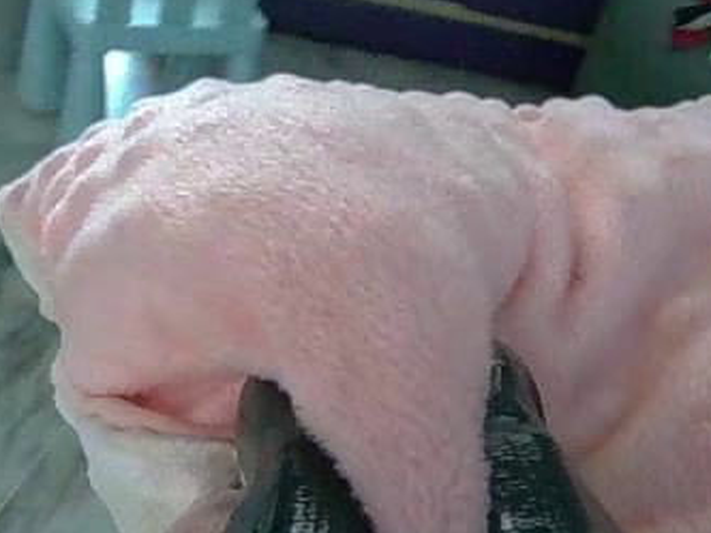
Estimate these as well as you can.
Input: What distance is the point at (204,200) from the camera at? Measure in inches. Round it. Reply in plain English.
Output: Roughly 4 inches.
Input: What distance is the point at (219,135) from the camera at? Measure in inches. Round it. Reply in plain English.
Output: 4 inches, roughly.
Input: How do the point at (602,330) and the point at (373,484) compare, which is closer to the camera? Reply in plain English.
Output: The point at (373,484), by the look of it.
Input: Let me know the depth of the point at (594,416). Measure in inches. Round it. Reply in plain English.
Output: Estimated at 4 inches.
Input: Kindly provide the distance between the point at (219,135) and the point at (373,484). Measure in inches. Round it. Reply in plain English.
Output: That's roughly 2 inches.
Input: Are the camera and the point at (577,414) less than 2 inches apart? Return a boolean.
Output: False
